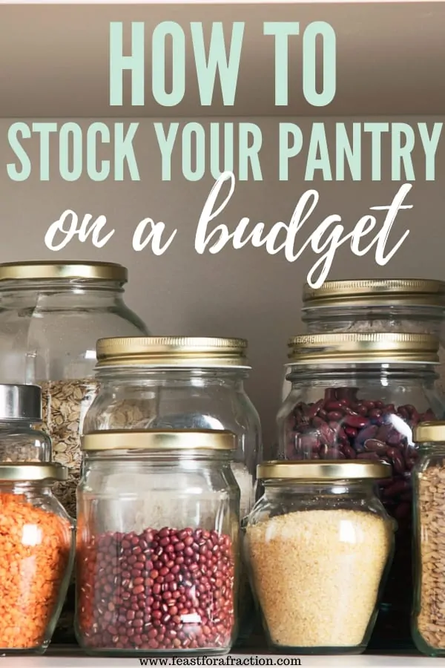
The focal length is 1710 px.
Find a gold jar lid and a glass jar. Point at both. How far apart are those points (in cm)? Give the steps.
Gold jar lid: at (159, 439), depth ~ 92.9 cm
Glass jar: at (158, 544), depth ~ 92.3 cm
Difference in the image plane ~ 5.6 cm
Depth difference = 92.9 - 92.3 = 0.6 cm
Distance = sqrt(difference in the image plane**2 + depth difference**2) = sqrt(5.6**2 + 0.6**2) = 5.6 cm
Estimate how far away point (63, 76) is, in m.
1.08
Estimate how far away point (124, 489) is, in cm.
95.0
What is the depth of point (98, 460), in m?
0.96
